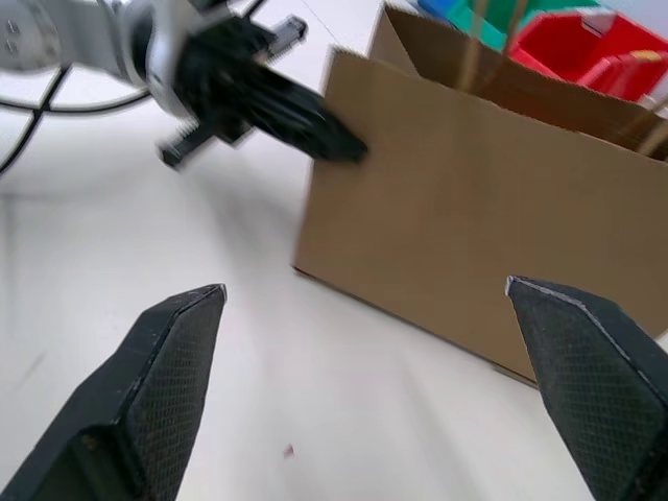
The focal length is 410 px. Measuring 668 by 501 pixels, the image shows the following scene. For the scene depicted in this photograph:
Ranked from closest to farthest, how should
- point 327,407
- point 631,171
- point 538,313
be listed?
point 538,313 → point 631,171 → point 327,407

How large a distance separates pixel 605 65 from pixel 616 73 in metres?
0.032

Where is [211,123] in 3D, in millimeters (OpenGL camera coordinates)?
(-63, 69, -221)

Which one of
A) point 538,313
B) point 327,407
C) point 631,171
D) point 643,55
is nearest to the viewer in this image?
point 538,313

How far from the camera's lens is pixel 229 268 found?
0.279 m

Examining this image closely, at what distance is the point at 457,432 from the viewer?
9.29 inches

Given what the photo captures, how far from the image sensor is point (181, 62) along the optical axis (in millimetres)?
213

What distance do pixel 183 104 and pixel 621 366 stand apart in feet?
0.753

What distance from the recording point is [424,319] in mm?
266

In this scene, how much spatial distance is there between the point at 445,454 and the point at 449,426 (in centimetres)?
1.6

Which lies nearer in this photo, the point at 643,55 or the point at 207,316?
the point at 207,316

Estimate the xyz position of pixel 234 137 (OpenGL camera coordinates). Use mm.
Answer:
(-54, 65, -237)

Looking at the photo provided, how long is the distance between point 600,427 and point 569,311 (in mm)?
20

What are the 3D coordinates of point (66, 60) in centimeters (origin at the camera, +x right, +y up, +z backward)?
(-15.0, 10.9, -23.2)

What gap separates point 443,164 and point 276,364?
146 millimetres

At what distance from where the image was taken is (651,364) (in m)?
0.060

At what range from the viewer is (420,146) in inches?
7.75

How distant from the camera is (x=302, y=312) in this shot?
0.267 meters

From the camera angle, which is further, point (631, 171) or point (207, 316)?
point (631, 171)

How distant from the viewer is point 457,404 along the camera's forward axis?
24.7 cm

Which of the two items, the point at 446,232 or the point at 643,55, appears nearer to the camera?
the point at 446,232

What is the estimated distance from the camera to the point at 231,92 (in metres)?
0.214

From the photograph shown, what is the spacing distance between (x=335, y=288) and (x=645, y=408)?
8.97 inches
